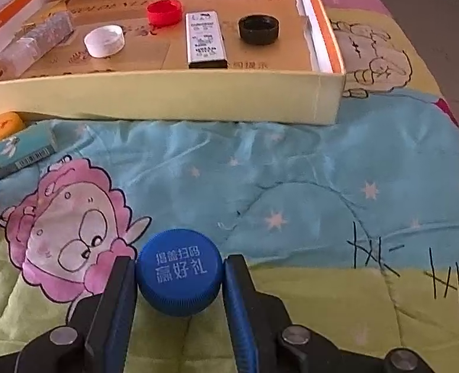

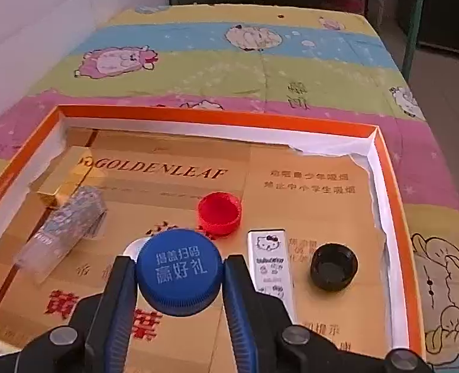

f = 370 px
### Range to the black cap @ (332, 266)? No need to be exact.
Close to 9 inches.

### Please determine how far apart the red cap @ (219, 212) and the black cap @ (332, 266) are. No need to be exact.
Close to 3 inches.

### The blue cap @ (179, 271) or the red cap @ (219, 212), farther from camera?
It's the red cap.

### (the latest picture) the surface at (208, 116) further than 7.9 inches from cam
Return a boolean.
True

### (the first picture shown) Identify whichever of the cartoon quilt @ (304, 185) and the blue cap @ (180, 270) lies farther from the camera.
My answer is the cartoon quilt.

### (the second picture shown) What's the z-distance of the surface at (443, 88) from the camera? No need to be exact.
59 inches from the camera.

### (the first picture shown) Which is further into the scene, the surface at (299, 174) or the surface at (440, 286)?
That would be the surface at (299, 174).

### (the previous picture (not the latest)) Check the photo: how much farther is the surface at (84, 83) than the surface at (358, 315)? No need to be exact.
2 inches.

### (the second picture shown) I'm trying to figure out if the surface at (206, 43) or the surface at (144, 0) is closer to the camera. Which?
The surface at (206, 43) is in front.

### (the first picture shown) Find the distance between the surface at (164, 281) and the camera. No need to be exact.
About 4 inches.

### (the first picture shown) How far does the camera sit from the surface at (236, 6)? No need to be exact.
12 inches from the camera.

